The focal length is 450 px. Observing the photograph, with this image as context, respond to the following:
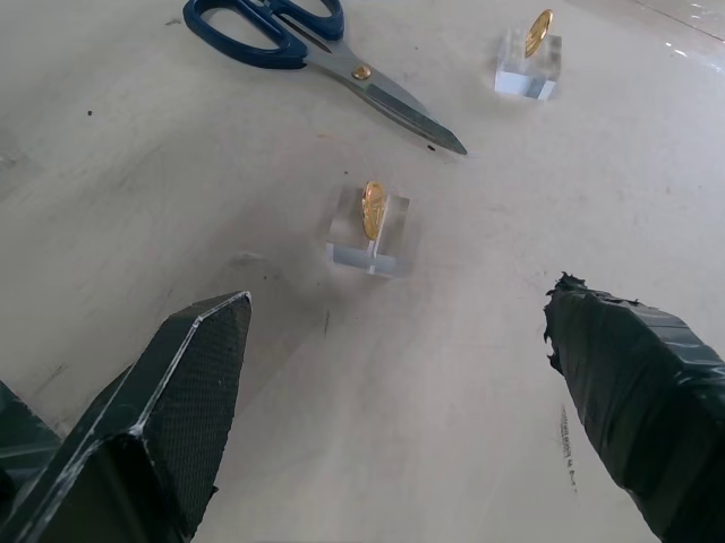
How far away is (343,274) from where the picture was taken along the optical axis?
181mm

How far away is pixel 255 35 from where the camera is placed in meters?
0.24

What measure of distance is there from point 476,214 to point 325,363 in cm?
9.5

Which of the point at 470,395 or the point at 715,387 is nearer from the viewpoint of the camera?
the point at 715,387

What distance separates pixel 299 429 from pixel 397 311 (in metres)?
0.06

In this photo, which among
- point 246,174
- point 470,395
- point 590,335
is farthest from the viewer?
point 246,174

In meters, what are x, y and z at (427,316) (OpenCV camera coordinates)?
(0.028, 0.017, 0.175)

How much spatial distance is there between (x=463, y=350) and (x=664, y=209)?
12.5cm

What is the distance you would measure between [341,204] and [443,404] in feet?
0.29

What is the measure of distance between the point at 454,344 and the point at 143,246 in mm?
131

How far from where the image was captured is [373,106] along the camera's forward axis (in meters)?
0.23

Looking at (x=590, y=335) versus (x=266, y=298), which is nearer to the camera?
(x=590, y=335)

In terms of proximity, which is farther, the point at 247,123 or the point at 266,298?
the point at 247,123

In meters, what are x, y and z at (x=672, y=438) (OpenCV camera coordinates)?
(0.046, 0.024, 0.064)

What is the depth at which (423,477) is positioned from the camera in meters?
0.15

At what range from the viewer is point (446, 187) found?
20.5 cm

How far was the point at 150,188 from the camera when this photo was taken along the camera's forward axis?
0.640ft

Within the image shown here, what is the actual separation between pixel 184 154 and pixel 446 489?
17.6 centimetres

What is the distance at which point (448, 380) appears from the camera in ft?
0.54

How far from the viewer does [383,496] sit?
14.5cm

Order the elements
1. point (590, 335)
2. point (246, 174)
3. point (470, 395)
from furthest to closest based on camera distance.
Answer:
point (246, 174) → point (470, 395) → point (590, 335)

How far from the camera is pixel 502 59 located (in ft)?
0.79

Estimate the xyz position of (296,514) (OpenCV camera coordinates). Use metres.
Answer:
(-0.019, 0.077, 0.140)
